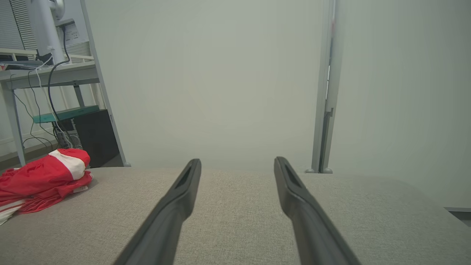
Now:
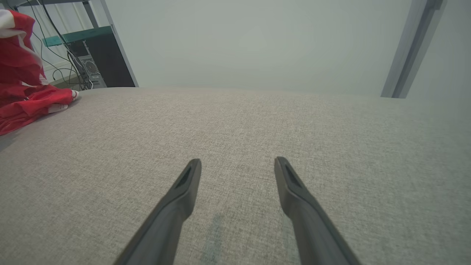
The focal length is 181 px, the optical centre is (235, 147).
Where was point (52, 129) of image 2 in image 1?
[87, 206]
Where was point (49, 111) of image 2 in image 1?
[74, 191]
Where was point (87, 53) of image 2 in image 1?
[73, 129]
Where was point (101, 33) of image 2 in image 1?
[88, 112]
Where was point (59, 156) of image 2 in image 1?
[106, 225]
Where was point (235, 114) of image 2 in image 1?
[216, 191]
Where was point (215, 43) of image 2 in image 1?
[195, 132]
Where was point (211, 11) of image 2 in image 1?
[193, 113]
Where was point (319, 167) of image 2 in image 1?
[260, 219]
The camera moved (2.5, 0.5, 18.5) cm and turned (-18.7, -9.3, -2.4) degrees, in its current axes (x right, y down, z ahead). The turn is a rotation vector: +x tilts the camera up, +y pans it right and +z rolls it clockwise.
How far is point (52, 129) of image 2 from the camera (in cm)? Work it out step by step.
Match in image 1: (87, 206)
Lens distortion: too large to triangulate
Depth: about 27.1 cm
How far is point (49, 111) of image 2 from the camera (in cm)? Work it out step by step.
Match in image 1: (74, 191)
Lens distortion: too large to triangulate
Depth: about 33.0 cm
